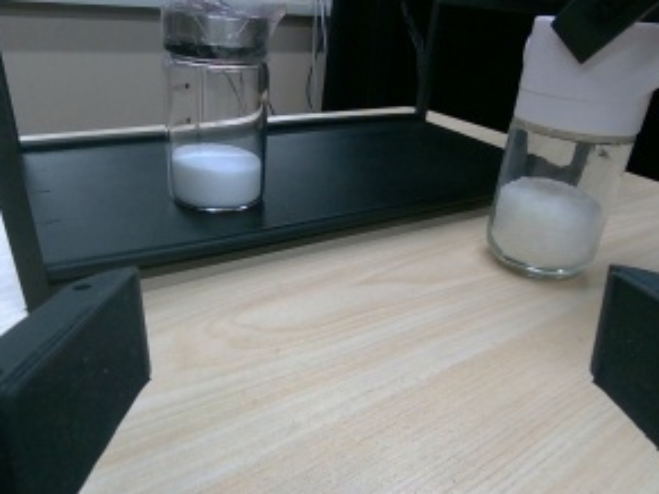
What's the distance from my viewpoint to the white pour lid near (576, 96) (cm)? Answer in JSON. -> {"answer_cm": 22.4}
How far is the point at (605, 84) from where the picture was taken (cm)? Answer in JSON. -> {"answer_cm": 21.7}
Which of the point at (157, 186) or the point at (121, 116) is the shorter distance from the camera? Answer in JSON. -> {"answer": "point at (157, 186)"}
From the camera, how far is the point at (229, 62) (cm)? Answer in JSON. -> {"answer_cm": 25.2}
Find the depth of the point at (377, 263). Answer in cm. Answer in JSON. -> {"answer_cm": 27.2}
